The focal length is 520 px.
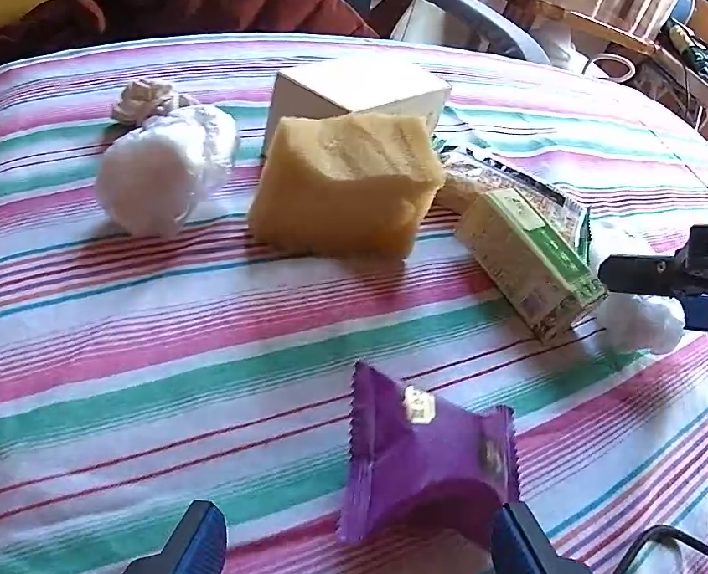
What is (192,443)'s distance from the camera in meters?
0.151

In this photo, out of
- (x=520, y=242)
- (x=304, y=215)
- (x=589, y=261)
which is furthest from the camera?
(x=589, y=261)

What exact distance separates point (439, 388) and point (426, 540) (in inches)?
2.41

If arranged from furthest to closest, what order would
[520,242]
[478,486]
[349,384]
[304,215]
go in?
[520,242], [304,215], [349,384], [478,486]

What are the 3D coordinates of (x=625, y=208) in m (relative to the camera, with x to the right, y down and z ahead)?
(0.207, -0.067, 0.357)

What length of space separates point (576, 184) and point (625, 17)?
1465 millimetres

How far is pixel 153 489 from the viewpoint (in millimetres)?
137

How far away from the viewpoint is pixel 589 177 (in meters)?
0.369

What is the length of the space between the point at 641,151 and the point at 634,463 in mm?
394

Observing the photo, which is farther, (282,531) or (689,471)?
(689,471)

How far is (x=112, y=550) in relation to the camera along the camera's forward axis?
0.395ft

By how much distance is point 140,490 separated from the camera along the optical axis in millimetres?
136

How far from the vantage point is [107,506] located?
0.129 m

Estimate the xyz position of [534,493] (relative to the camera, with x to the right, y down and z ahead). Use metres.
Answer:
(0.067, 0.074, 0.169)

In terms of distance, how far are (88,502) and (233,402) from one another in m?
0.059

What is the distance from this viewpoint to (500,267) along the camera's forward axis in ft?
0.772

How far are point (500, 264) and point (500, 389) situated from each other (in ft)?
0.210

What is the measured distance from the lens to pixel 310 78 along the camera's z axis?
0.790 feet

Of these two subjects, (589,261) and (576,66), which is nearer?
(589,261)

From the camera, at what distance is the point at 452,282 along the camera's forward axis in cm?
23.9

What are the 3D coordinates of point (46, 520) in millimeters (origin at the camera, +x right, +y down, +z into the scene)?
(-92, 65, 120)

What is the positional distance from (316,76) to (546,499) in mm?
218

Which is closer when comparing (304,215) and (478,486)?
(478,486)
